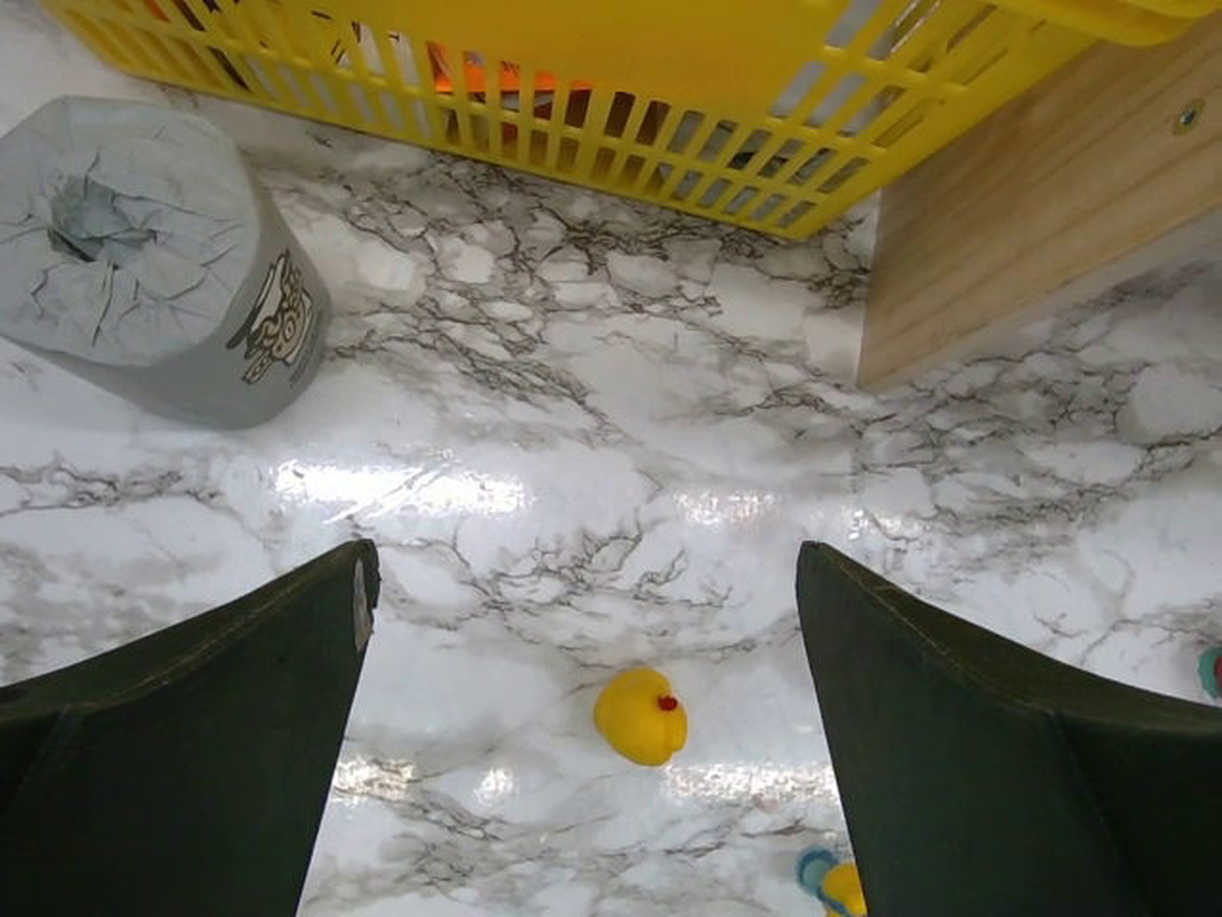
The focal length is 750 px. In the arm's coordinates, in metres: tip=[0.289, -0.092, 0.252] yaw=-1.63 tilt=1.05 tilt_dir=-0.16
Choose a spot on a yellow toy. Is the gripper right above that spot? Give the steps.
Yellow toy: pixel (638, 717)
Going straight down, the gripper lands at: (528, 581)
Gap right in the picture ≈ 0.047 m
Gap up in the picture ≈ -0.060 m
Picture right, in the arm's axes = (cos(yaw), sin(yaw)) = (cos(-1.63), sin(-1.63)) = (-0.059, -0.998)
Picture up, in the arm's axes = (-sin(yaw), cos(yaw)) = (0.998, -0.059)
Move = gap right × picture right + gap up × picture up = 0.047 × (-0.059, -0.998) + (-0.060) × (0.998, -0.059) = (-0.063, -0.043) m
Target = tip + move = (0.289, -0.092) + (-0.063, -0.043) = (0.226, -0.135) m
Distance to move = √((-0.063)² + (-0.043)²) = 0.076 m
Lined up (within 0.02 m)? 0.076 ≥ 0.02, so no
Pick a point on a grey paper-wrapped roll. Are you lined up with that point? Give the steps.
Grey paper-wrapped roll: pixel (155, 272)
Going straight down, the gripper lands at: (528, 581)
Gap right in the picture ≈ -0.139 m
Gap up in the picture ≈ 0.107 m
Picture right, in the arm's axes = (cos(yaw), sin(yaw)) = (cos(-1.63), sin(-1.63)) = (-0.059, -0.998)
Picture up, in the arm's axes = (-sin(yaw), cos(yaw)) = (0.998, -0.059)
Move = gap right × picture right + gap up × picture up = -0.139 × (-0.059, -0.998) + 0.107 × (0.998, -0.059) = (0.115, 0.132) m
Target = tip + move = (0.289, -0.092) + (0.115, 0.132) = (0.404, 0.040) m
Distance to move = √(0.115² + 0.132²) = 0.175 m
Lined up (within 0.02 m)? 0.175 ≥ 0.02, so no
